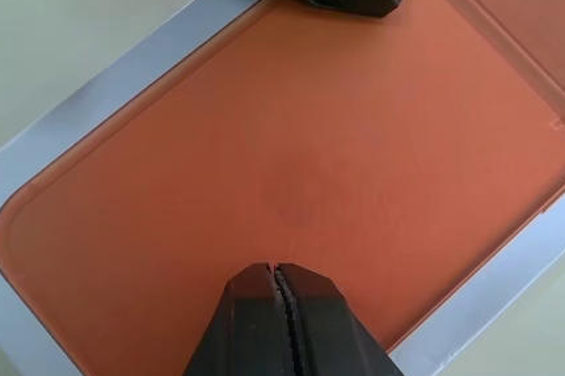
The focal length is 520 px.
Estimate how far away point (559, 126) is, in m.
0.112
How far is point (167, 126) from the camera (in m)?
0.109
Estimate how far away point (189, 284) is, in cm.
10.1
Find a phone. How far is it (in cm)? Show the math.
Position in the image: (370, 153)
Edges: (80, 368), (488, 42)
Apparent span = √((488 − 80)² + (368 − 42)²) = 522 px
Actual span ≈ 11.2 cm
Depth = focal length × actual span / apparent span = 520 × 11.2 / 522 = 11.2 cm
